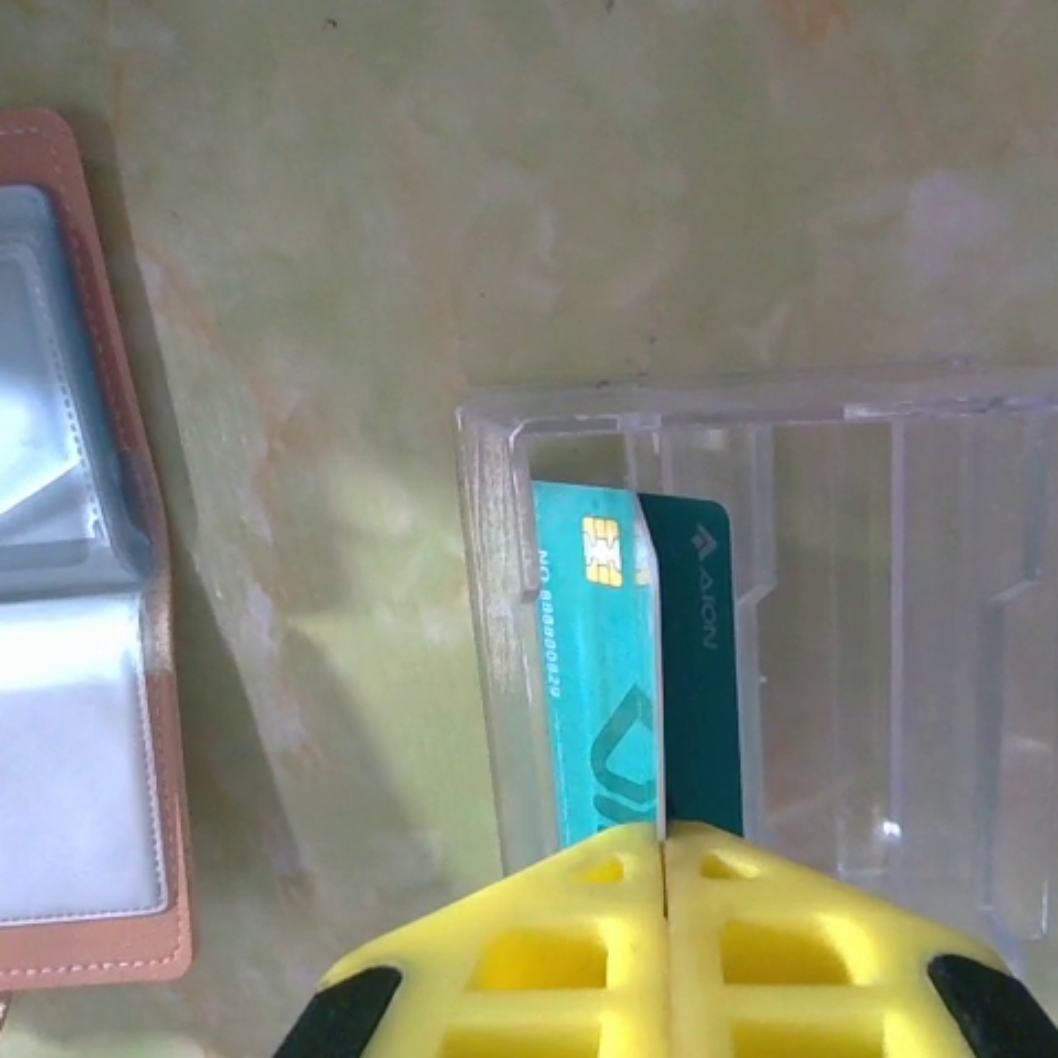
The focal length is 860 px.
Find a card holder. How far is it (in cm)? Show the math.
Position in the image: (60, 787)
Edge pixels: (63, 126), (63, 984)
Span in pixels = 984 - 126 = 858 px
Physical span: about 15.9 cm
Distance = focal length * physical span / span in pixels = 860 * 15.9 / 858 = 15.9 cm
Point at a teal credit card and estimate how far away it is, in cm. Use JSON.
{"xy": [693, 545], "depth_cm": 9.4}
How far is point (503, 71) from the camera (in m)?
0.148
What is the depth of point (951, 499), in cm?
16.4
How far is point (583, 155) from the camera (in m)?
0.151
